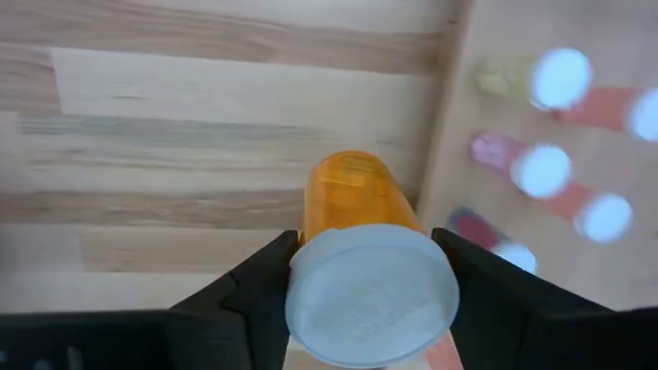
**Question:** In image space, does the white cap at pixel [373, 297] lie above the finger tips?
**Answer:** No

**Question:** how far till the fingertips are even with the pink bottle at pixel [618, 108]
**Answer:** Approximately 0.079 m

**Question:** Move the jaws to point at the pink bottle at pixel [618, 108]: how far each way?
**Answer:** 0.138 m right / 0.036 m up

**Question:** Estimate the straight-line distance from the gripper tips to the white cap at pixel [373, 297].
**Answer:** Approximately 0.029 m

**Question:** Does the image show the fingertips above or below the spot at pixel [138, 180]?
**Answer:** Below

